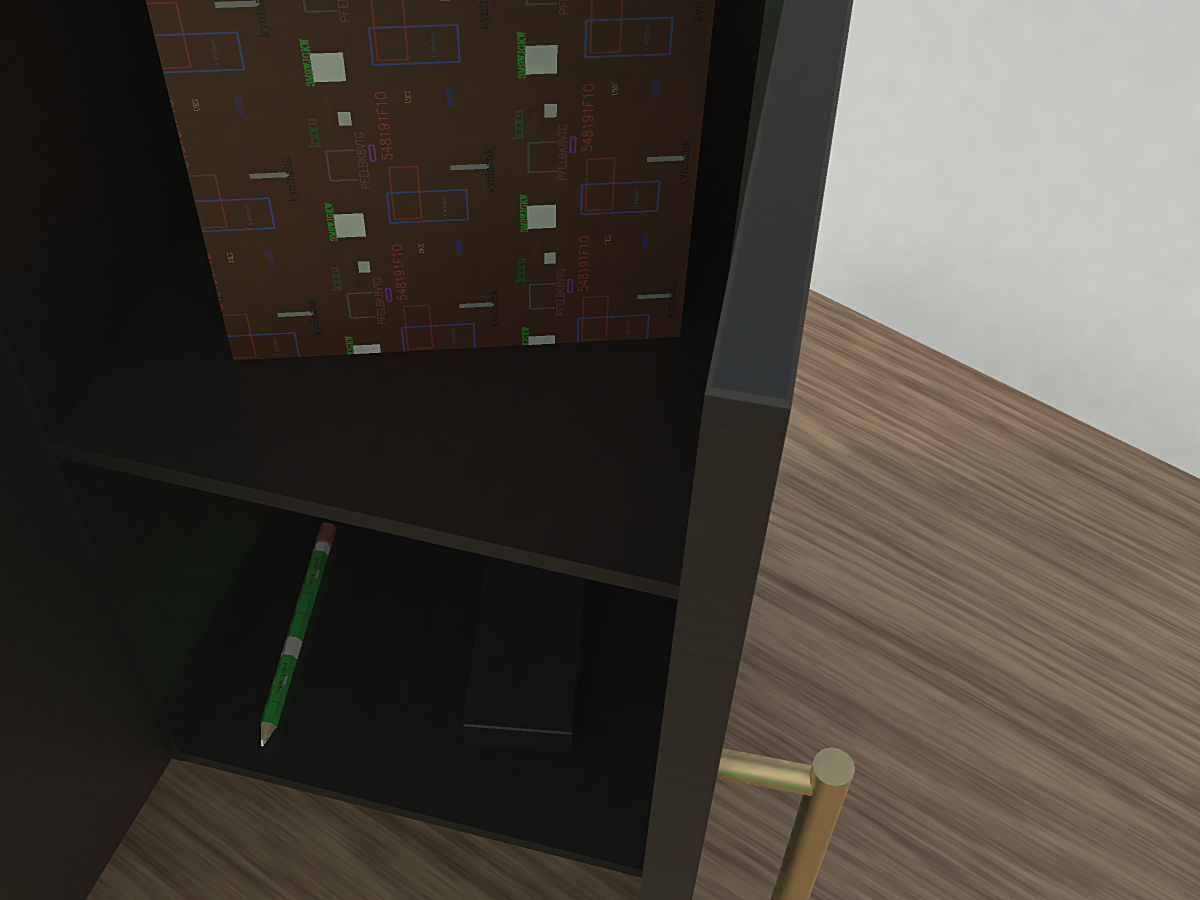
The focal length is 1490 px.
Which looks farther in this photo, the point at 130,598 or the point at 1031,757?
the point at 1031,757

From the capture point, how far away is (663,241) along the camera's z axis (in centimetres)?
52.8

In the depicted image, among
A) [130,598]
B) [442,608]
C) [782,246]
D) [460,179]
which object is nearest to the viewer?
[782,246]

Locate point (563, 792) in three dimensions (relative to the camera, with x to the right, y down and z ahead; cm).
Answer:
(-1.7, 16.3, 70.8)

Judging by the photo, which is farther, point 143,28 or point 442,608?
point 442,608

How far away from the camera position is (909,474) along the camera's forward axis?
84.5cm

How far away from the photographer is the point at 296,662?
748 millimetres

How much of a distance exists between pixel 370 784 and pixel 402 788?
1.5cm

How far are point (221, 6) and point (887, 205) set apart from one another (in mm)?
1662

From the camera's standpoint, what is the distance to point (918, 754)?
2.413ft

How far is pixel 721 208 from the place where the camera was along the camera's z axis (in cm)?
60.2

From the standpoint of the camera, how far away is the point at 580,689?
0.743 meters

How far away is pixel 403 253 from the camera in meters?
0.521

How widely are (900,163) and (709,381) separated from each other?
1.906 metres

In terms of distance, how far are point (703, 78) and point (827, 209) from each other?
61.59 inches

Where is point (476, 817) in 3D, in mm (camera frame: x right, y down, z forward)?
(-58, 172, 699)

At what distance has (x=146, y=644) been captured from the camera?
64.9cm

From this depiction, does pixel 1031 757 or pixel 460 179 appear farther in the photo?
pixel 1031 757

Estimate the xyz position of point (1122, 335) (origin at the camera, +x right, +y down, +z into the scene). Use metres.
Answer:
(0.657, -0.144, 1.871)

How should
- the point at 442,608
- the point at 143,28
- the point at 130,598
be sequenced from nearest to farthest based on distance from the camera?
the point at 143,28, the point at 130,598, the point at 442,608

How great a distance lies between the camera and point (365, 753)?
2.355 ft

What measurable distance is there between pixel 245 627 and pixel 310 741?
0.076m

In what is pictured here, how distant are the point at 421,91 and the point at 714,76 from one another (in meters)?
0.134
